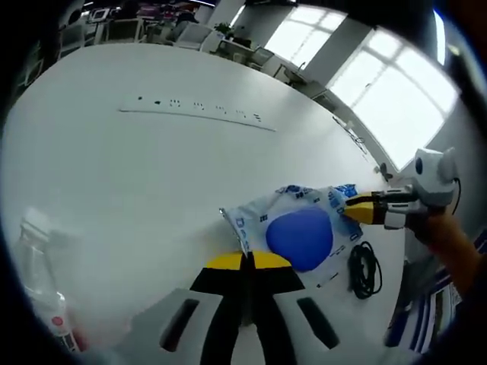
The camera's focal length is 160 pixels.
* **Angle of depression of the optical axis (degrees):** 45
